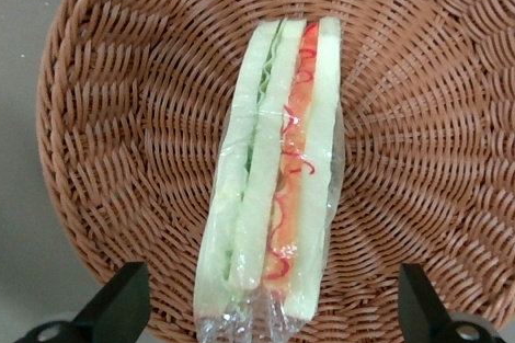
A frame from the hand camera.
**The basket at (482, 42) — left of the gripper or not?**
No.

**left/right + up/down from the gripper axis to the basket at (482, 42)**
It's 11.0 centimetres to the right and 9.0 centimetres up.

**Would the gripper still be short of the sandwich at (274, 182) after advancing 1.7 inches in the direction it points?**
No.

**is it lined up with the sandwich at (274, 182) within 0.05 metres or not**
Yes.

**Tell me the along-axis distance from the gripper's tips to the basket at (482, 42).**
Still 8.9 centimetres.

